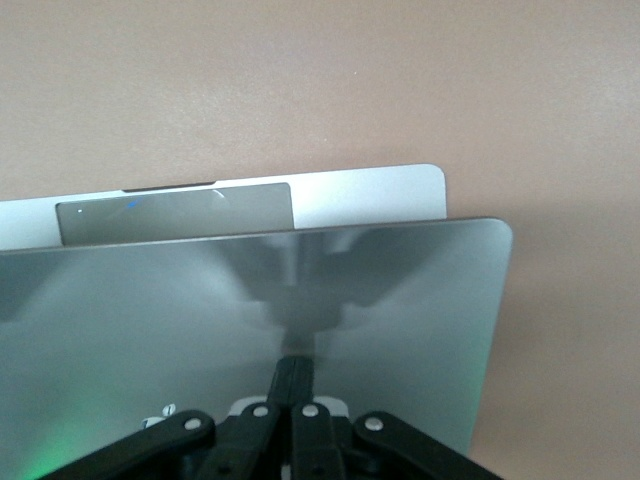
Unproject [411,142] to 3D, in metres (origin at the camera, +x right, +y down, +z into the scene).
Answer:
(0.050, -0.056, 0.217)

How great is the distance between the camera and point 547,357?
0.233m

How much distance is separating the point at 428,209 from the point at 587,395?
155 millimetres

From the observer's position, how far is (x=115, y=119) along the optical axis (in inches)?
8.64

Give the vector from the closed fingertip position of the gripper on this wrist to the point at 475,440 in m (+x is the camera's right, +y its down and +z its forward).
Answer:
(0.107, 0.066, 0.078)

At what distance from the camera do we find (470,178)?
0.219 m

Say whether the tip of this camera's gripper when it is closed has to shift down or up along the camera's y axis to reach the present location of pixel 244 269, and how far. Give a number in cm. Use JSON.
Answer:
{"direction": "up", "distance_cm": 4.9}

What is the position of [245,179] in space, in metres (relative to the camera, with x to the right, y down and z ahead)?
(-0.043, -0.035, 0.216)

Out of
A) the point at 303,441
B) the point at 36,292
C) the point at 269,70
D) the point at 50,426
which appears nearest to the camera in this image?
the point at 303,441

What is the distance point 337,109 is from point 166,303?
0.137 m

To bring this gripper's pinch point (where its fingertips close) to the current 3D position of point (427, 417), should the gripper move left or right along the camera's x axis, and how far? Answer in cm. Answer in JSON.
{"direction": "right", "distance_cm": 5.6}

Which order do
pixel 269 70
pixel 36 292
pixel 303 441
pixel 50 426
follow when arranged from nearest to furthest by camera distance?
pixel 303 441, pixel 36 292, pixel 50 426, pixel 269 70

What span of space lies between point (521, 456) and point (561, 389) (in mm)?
50

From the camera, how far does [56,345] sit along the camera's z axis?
0.157 m

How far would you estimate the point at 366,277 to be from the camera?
14.3 cm

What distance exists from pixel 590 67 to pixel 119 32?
0.855ft

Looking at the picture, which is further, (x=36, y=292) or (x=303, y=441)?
(x=36, y=292)

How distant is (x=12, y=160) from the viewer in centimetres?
22.4

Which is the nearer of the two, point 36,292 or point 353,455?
point 353,455

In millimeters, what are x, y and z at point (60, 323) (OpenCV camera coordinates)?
(-105, 33, 154)

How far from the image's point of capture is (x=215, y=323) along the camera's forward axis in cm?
15.1

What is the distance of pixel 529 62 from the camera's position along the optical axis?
0.210m

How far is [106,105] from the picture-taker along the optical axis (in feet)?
0.718

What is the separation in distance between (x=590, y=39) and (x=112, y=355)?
28.4 cm

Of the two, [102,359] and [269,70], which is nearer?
[102,359]

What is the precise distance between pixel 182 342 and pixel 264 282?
0.143 ft

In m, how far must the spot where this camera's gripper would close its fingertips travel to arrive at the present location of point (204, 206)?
0.111
